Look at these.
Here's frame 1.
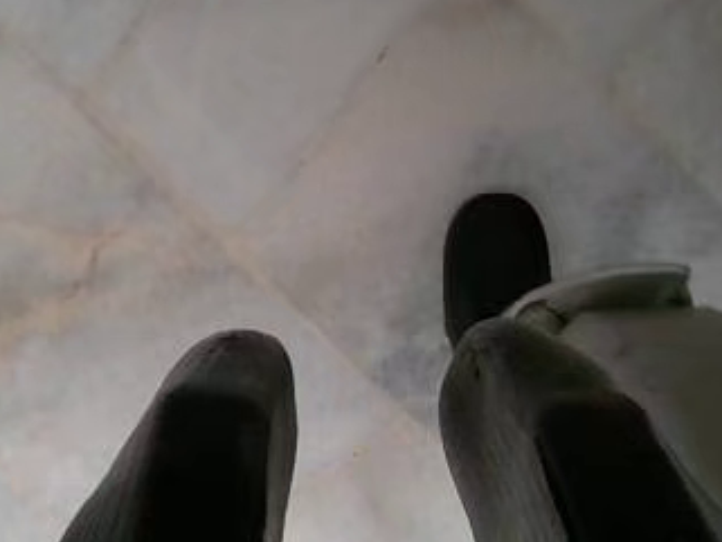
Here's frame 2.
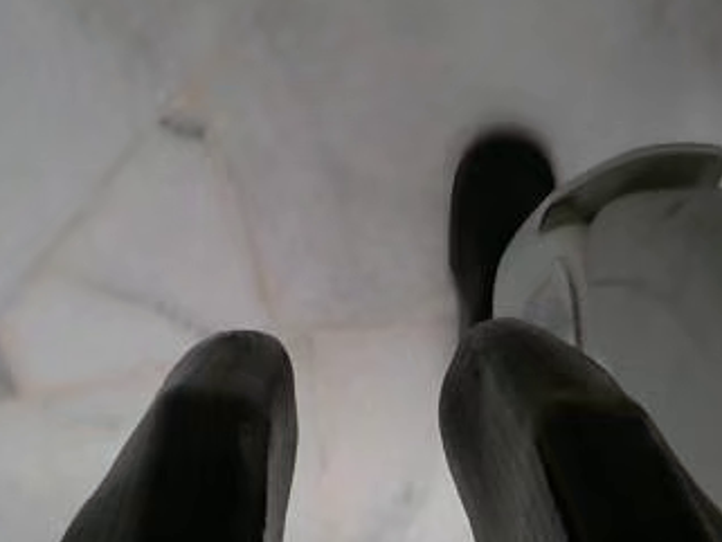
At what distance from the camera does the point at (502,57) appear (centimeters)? Approx. 62.6 cm.
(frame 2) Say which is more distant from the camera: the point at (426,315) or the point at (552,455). The point at (426,315).
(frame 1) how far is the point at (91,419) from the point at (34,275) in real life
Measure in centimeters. Approx. 11.5 cm.
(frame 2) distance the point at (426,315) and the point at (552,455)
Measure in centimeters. Approx. 58.6 cm.
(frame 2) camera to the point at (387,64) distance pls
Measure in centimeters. Approx. 62.9 cm.
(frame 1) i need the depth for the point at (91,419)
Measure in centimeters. Approx. 67.3 cm.
